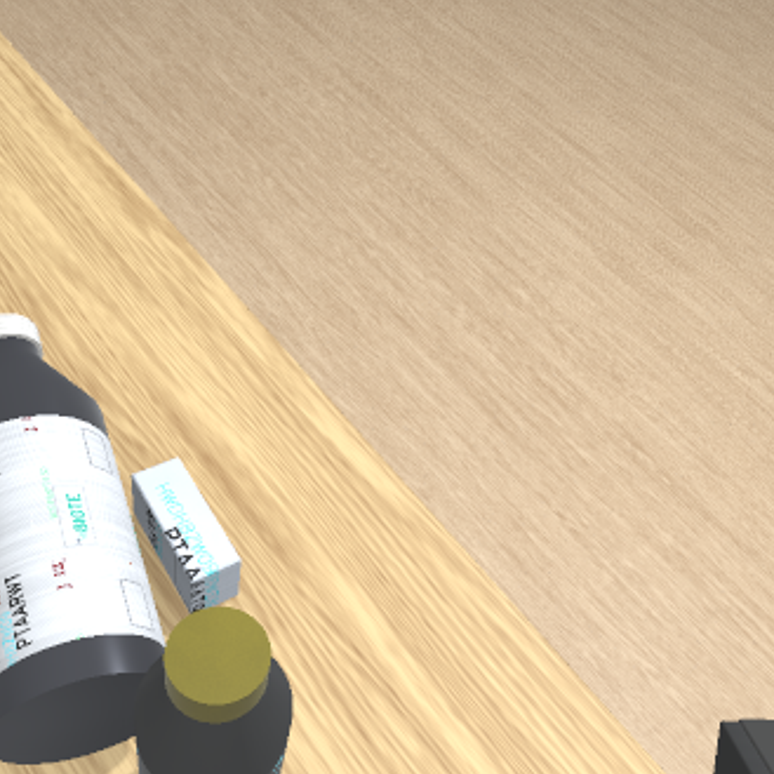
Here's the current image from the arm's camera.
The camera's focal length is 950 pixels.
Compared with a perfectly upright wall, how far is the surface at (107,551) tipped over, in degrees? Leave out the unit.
54
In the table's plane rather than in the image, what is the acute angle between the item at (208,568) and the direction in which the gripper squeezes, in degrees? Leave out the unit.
55
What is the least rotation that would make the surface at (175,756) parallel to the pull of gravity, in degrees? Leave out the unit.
26
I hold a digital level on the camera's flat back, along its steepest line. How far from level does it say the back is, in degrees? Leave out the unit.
43
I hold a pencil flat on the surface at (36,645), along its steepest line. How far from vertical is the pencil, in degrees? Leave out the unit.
72
